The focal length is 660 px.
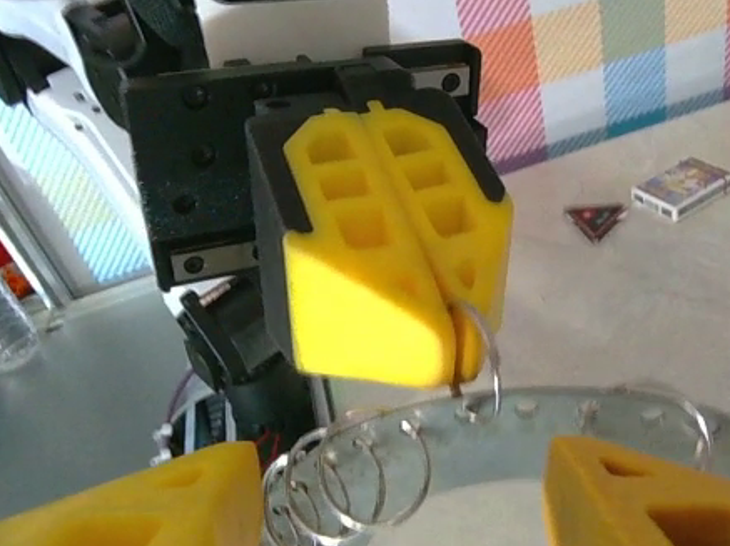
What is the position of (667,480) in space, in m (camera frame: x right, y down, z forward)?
(0.035, 0.024, 0.076)

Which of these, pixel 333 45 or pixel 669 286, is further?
pixel 669 286

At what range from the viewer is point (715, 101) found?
0.871m

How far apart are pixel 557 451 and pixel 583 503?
0.011m

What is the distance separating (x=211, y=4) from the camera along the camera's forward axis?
153mm

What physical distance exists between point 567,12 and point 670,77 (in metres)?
0.188

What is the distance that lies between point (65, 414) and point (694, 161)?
2.289 feet

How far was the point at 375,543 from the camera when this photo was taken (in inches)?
18.40

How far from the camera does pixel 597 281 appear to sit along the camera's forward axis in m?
0.612

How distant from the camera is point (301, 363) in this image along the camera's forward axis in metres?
0.140

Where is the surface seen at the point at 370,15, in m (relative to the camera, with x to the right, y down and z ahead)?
(0.001, -0.068, 0.169)

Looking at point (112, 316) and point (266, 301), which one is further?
point (112, 316)

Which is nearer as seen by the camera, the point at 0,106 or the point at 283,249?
the point at 283,249

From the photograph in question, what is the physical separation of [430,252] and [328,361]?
0.031m

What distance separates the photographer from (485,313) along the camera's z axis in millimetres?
123

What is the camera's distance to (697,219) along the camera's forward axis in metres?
0.644

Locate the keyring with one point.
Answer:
(483, 349)

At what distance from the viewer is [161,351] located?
70.0 cm
